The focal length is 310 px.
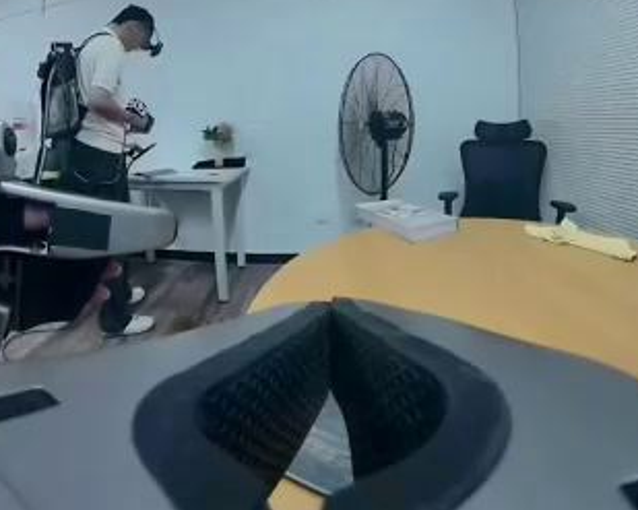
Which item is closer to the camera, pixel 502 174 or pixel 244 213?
pixel 502 174

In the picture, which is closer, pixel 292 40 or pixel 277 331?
pixel 277 331

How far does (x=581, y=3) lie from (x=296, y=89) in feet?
5.968

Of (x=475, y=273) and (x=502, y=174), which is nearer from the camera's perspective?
(x=475, y=273)

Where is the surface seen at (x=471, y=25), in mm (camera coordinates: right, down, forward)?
(1117, -1554, 1644)

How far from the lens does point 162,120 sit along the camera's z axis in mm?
1984

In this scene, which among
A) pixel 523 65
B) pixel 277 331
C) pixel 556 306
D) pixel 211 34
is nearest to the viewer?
pixel 277 331

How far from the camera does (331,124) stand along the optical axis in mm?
1986

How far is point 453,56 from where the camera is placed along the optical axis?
174.5cm

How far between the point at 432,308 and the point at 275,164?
5.979 ft

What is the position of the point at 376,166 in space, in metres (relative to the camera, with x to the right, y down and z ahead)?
(0.340, -0.506, 1.754)

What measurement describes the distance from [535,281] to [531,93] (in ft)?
5.537

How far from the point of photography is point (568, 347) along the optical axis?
0.371 meters

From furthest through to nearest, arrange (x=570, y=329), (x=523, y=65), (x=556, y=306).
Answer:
(x=523, y=65) > (x=556, y=306) > (x=570, y=329)

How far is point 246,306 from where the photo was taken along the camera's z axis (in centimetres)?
185.0

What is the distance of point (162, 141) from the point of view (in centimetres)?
204.5

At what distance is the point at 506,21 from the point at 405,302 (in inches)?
87.76

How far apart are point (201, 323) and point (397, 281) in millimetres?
1376

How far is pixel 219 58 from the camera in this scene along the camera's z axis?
181.2 centimetres

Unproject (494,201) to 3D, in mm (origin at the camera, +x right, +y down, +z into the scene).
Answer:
(1004, -256, 1632)

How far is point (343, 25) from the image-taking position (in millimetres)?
1712

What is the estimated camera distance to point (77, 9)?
1618 mm

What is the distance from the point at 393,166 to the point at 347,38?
3.247 feet
